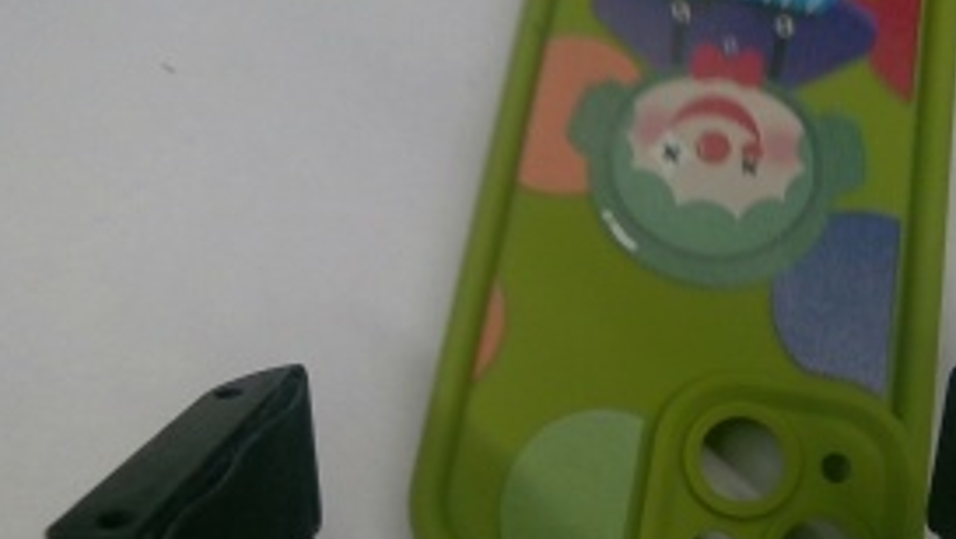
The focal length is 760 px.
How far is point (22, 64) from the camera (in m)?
0.158
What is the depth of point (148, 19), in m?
0.160
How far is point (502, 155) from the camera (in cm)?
13.6
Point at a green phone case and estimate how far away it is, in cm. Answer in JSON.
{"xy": [698, 306], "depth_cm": 12.5}
